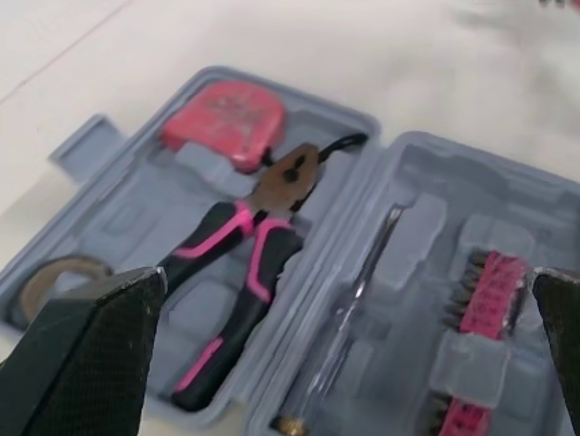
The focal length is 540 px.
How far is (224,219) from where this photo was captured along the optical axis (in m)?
0.266

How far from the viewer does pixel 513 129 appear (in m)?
0.333

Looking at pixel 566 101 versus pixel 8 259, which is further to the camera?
pixel 566 101

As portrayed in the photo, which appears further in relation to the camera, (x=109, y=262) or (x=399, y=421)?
(x=109, y=262)

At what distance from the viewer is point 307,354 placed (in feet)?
0.746

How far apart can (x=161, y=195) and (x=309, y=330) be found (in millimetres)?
110

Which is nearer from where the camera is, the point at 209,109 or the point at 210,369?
the point at 210,369

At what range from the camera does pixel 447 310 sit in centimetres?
24.2

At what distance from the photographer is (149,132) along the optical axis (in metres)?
0.306

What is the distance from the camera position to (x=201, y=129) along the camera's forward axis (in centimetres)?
30.4

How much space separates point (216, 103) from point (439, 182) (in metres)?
0.133

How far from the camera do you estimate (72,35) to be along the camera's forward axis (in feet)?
1.310

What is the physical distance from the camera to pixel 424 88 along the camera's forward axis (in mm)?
356

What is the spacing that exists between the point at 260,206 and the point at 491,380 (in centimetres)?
13.4

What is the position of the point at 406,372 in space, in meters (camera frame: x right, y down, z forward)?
(0.049, 0.065, 0.226)

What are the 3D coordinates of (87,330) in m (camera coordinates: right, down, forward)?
(-0.026, 0.014, 0.069)

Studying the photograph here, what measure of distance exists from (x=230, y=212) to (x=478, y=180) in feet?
0.441

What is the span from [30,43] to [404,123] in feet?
0.881

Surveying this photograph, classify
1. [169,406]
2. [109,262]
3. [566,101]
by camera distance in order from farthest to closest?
[566,101] → [109,262] → [169,406]

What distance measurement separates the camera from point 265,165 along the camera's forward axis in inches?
11.90

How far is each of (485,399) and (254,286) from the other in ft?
0.352

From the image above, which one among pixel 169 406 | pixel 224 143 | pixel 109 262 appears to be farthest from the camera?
pixel 224 143

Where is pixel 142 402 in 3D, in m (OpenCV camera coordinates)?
(-0.024, 0.030, 0.088)
